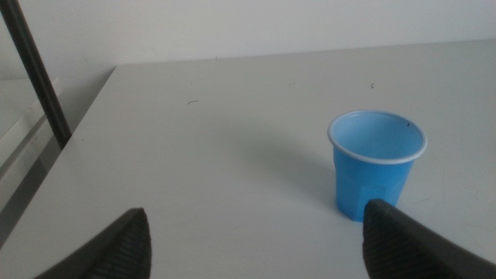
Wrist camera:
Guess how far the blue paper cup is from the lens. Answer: about 0.321 m
